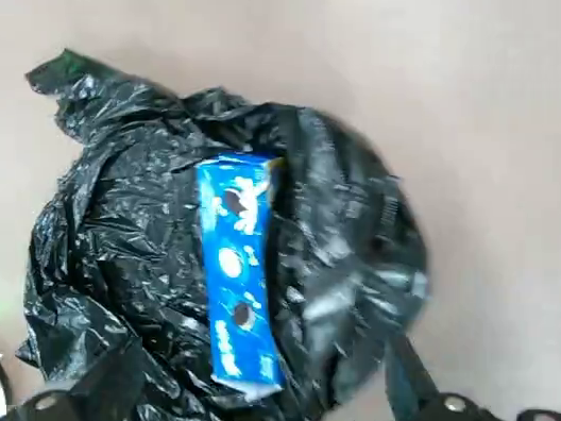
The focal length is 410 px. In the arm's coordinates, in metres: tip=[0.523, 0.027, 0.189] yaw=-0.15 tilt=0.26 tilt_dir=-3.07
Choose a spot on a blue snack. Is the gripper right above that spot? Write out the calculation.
Blue snack: at (239, 286)
Going straight down, the gripper lands at: (313, 269)
Gap right in the picture ~ -0.066 m
Gap up in the picture ~ -0.034 m
Picture right, in the arm's axes = (cos(yaw), sin(yaw)) = (cos(-0.15), sin(-0.15)) = (0.989, -0.149)
Picture up, in the arm's axes = (-sin(yaw), cos(yaw)) = (0.149, 0.989)
Move = gap right * picture right + gap up * picture up = -0.066 * (0.989, -0.149) + (-0.034) * (0.149, 0.989) = (-0.070, -0.024) m
Goal = tip + move = (0.523, 0.027) + (-0.070, -0.024) = (0.453, 0.003) m
Length of the move = sqrt((-0.070)**2 + (-0.024)**2) = 0.074 m
Lined up (within 0.02 m)? 0.074 >= 0.02, so no
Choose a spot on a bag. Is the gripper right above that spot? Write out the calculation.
Bag: at (137, 265)
Going straight down, the gripper lands at: (313, 269)
Gap right in the picture ~ -0.195 m
Gap up in the picture ~ -0.048 m
Picture right, in the arm's axes = (cos(yaw), sin(yaw)) = (cos(-0.15), sin(-0.15)) = (0.989, -0.149)
Picture up, in the arm's axes = (-sin(yaw), cos(yaw)) = (0.149, 0.989)
Move = gap right * picture right + gap up * picture up = -0.195 * (0.989, -0.149) + (-0.048) * (0.149, 0.989) = (-0.200, -0.018) m
Goal = tip + move = (0.523, 0.027) + (-0.200, -0.018) = (0.323, 0.009) m
Length of the move = sqrt((-0.200)**2 + (-0.018)**2) = 0.201 m
Lined up (within 0.02 m)? 0.201 >= 0.02, so no
